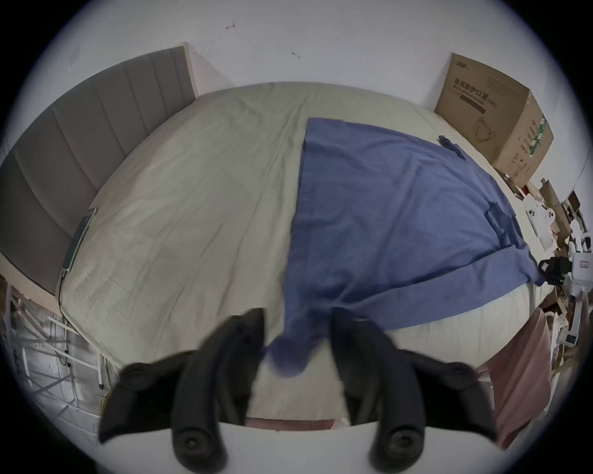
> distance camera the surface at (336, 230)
The camera is 195 mm from the surface at (336, 230).
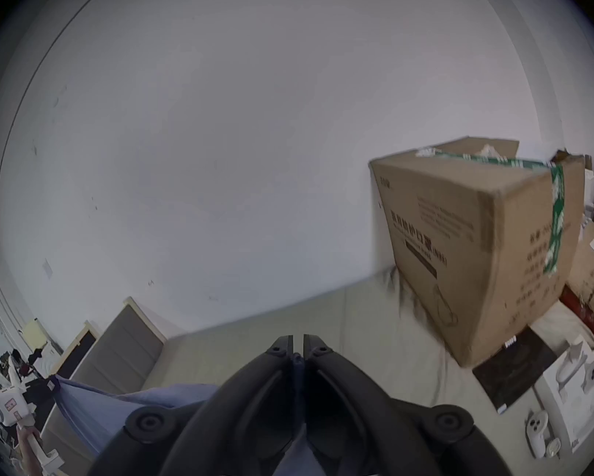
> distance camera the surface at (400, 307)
The camera is 687 mm from the surface at (400, 307).
